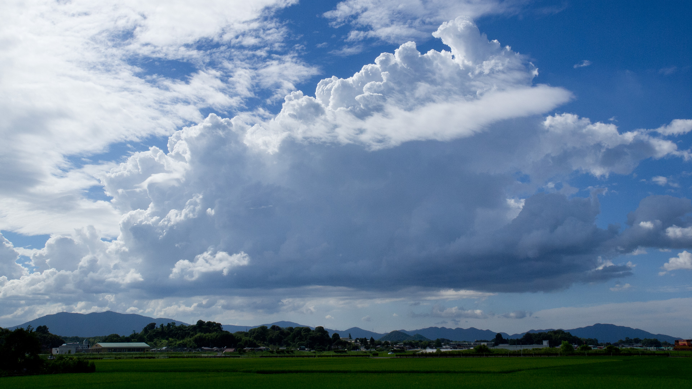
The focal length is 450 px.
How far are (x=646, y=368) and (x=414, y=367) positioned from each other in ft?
109

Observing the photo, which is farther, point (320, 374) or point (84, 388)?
point (320, 374)

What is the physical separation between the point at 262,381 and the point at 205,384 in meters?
5.82

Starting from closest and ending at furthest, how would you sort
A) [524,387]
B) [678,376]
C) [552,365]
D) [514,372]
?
1. [524,387]
2. [678,376]
3. [514,372]
4. [552,365]

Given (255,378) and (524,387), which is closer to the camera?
(524,387)

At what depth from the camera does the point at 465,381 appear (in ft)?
155

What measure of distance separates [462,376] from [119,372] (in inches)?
1927

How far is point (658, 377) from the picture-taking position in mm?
49906

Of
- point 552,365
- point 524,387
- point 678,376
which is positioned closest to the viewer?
point 524,387

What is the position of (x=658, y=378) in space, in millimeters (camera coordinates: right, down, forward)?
(33645, 19822, 48469)

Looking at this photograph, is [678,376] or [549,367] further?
[549,367]

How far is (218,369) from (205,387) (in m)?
30.1

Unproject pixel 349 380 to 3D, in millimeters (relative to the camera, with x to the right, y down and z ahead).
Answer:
(339, 20585, 49750)

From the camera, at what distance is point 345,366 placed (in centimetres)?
7794

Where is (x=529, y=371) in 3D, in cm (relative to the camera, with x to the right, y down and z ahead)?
(2468, 2386, 6047)

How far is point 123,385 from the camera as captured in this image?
46.4 m

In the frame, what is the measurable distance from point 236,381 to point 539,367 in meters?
47.0

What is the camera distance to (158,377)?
5650 centimetres

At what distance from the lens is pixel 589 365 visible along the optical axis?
73438 mm

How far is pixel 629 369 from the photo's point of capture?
6209cm

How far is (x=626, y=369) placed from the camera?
62281 millimetres

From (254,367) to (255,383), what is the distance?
1186 inches

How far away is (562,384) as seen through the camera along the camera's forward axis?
4353 cm
